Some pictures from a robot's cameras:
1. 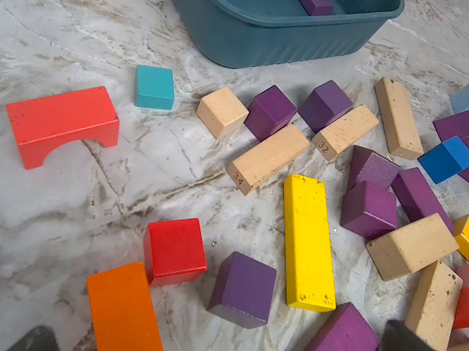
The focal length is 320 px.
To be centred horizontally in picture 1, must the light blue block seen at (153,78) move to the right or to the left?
right
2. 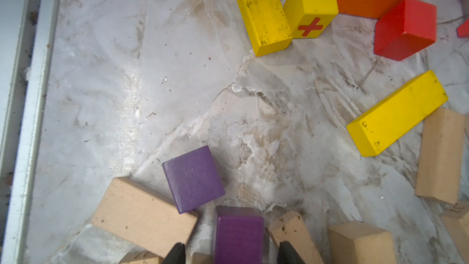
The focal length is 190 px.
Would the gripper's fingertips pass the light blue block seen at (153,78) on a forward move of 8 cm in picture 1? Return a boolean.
false
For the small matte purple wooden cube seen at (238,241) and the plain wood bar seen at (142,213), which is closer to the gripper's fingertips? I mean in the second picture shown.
the small matte purple wooden cube
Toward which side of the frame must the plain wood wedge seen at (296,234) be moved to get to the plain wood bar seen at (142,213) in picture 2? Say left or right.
left
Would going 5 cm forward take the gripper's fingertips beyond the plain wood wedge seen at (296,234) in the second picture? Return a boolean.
true
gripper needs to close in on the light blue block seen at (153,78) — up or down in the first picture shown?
up
